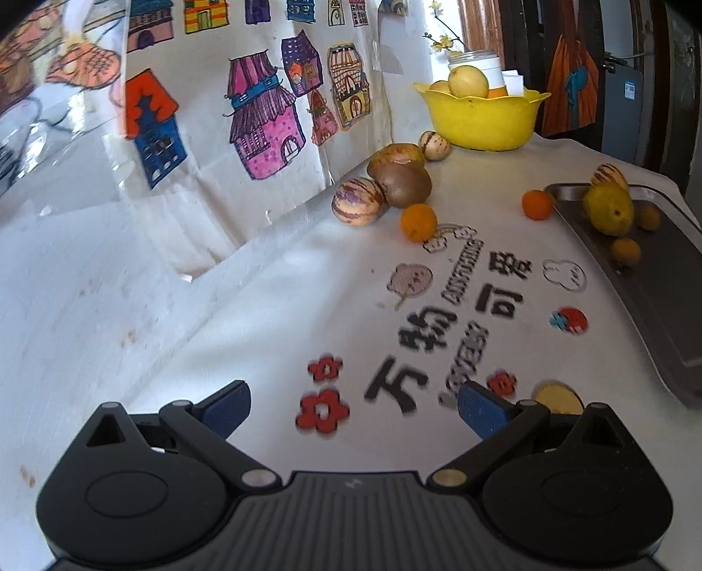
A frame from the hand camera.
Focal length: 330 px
depth of pixel (387, 124)
Give it in cm. Digits only.
Answer:
41.8
What distance separates pixel (288, 303) from pixel (610, 405)? Give it in cm. Digits only.
Answer:
24.2
Camera-wise, pixel (474, 345) or pixel (288, 303), which is closer?
Answer:
pixel (474, 345)
Guess how far pixel (610, 405) is from the lens. Give it in cm. Digits only.
Answer:
14.5
What's the camera's distance to pixel (299, 211)? Give it in cm. Digits only.
Answer:
31.2
Checking: how far is pixel (82, 332) from pixel (299, 211)? Give it in cm. Digits only.
Answer:
22.6
Find the distance between pixel (610, 195) and the camera. Give it in cm. Digits only.
Answer:
22.7
